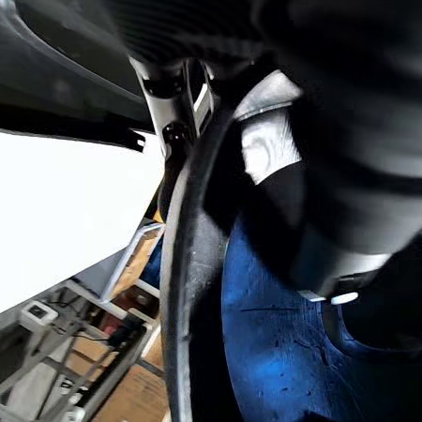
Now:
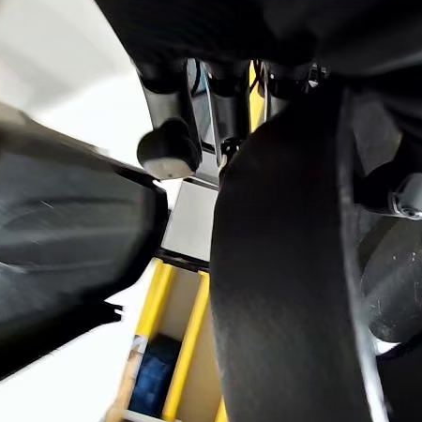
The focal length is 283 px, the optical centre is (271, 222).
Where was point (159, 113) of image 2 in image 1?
moved
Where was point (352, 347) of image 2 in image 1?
on the gripper
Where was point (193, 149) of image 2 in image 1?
on the gripper
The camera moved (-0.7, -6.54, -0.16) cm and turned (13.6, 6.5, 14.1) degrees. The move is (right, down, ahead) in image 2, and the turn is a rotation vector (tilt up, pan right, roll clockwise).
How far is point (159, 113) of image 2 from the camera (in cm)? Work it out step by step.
In image 1: it moved, so can't triangulate
Estimated depth ≈ 10.2 cm
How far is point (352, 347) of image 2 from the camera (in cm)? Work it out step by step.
In image 1: it moves with the camera, so can't triangulate
Estimated depth ≈ 5.4 cm
